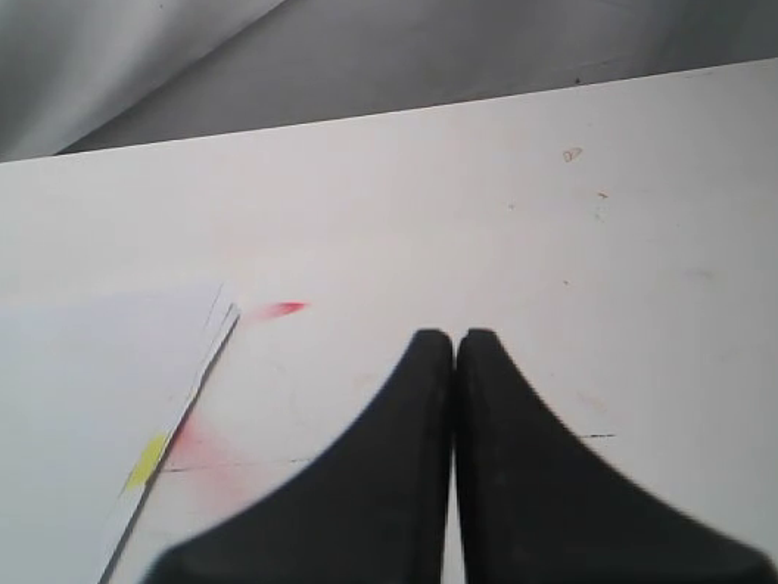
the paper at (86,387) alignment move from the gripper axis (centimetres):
20 left and 16 down
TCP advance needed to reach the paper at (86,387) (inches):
10
